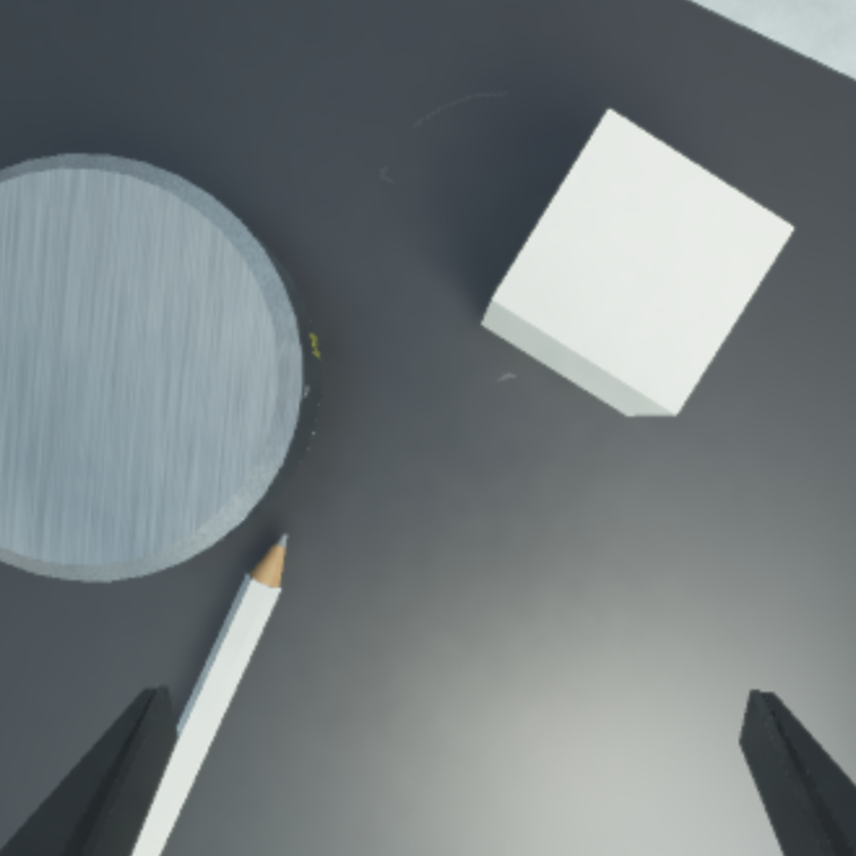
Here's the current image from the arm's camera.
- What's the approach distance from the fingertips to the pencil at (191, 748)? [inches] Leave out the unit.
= 1.3
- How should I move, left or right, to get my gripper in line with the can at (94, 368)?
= left
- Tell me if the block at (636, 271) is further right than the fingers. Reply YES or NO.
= YES.
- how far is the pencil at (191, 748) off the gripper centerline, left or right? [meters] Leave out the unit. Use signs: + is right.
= -0.062
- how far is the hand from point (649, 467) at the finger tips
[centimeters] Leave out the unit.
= 8.5
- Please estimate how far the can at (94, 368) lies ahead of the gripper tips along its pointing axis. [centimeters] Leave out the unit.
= 4.5
